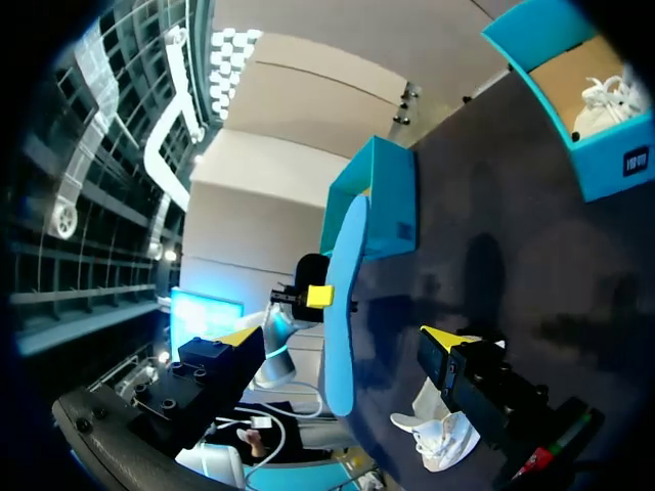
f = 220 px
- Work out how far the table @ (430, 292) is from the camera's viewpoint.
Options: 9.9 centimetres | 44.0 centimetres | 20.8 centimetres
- 44.0 centimetres
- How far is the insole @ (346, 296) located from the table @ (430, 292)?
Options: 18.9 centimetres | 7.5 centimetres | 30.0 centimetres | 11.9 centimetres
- 30.0 centimetres
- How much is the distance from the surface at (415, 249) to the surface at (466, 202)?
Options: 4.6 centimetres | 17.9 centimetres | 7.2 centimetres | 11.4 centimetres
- 17.9 centimetres
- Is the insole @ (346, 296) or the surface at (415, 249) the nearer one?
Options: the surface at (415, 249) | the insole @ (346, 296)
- the insole @ (346, 296)
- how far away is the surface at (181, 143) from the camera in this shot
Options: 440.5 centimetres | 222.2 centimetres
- 440.5 centimetres
